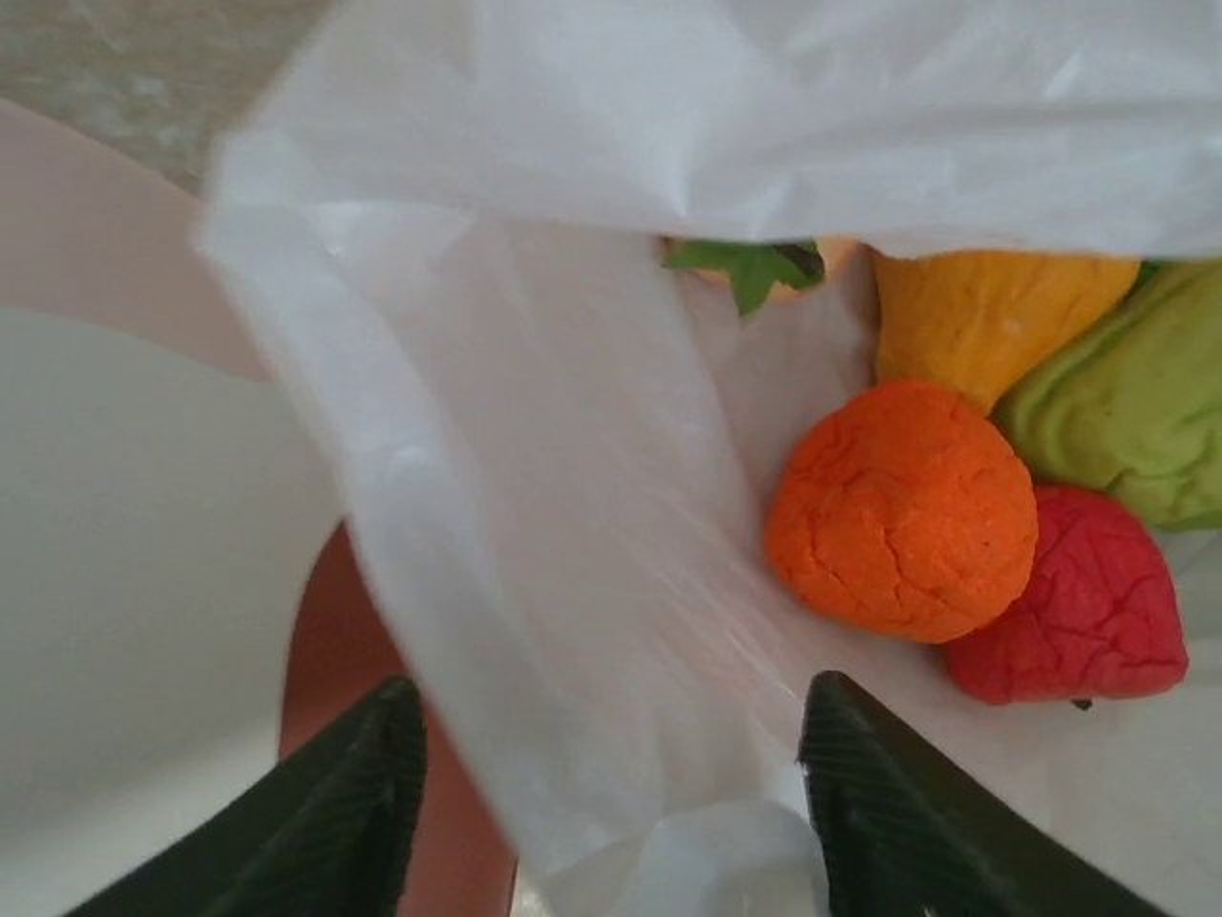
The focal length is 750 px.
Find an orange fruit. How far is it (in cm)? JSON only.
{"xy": [902, 530], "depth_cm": 16.0}
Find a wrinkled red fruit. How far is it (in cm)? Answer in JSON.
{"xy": [1093, 629], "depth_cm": 17.9}
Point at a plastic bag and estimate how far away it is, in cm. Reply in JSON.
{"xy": [558, 425], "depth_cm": 17.8}
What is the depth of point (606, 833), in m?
0.164
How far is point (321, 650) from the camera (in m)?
0.142
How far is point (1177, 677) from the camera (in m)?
0.184
